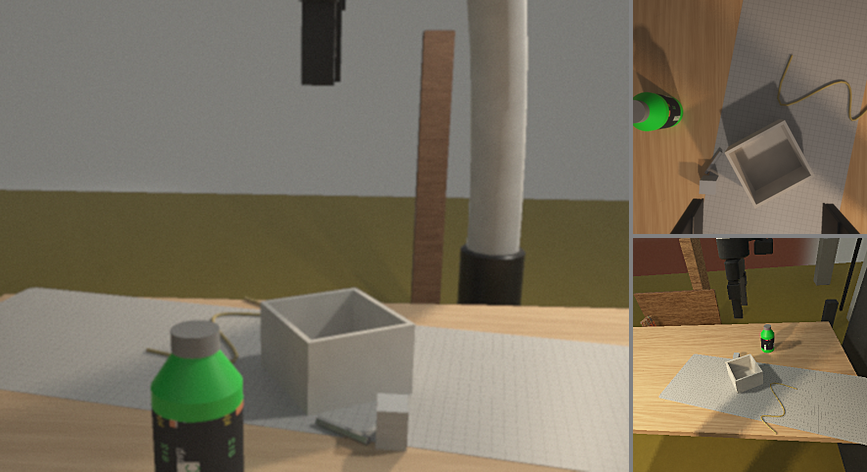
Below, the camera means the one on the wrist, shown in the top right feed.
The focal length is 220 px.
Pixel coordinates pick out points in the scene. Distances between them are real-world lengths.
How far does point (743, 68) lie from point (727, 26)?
0.263 ft

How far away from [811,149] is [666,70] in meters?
0.301

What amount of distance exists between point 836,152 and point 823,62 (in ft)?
0.542

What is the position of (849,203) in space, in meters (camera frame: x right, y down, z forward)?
(0.181, 0.157, 0.403)

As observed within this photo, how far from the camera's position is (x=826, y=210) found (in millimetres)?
134

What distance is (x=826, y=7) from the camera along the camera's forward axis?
39.5 cm

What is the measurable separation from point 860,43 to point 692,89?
313mm

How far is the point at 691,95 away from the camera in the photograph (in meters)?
0.399

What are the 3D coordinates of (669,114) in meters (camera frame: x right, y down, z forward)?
(-0.122, -0.003, 0.331)

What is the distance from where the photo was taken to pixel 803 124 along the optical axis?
0.399 meters

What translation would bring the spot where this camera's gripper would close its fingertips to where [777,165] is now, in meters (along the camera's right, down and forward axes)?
(0.042, 0.023, 0.257)

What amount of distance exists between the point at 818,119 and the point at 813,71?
8.8 cm

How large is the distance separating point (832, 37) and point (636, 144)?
1.327 ft

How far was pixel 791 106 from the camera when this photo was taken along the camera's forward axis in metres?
0.399

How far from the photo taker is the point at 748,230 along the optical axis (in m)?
0.403

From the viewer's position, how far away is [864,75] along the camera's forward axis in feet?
1.304

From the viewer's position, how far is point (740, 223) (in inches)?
15.86

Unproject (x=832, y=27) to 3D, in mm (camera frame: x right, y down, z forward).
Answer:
(148, -162, 396)

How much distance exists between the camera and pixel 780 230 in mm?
403
